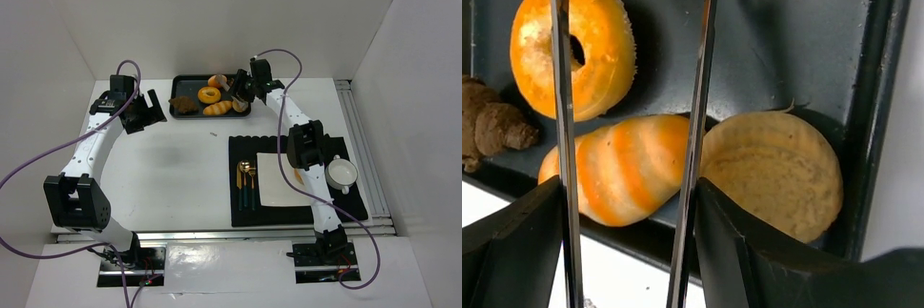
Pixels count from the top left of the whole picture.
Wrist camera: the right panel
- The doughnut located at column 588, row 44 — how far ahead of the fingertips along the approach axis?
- ~9.0cm
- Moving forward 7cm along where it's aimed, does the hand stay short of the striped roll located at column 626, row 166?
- no
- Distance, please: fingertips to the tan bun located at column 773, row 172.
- ~5.8cm
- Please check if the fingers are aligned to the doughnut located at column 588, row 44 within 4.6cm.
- yes
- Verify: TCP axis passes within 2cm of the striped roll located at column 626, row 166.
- no
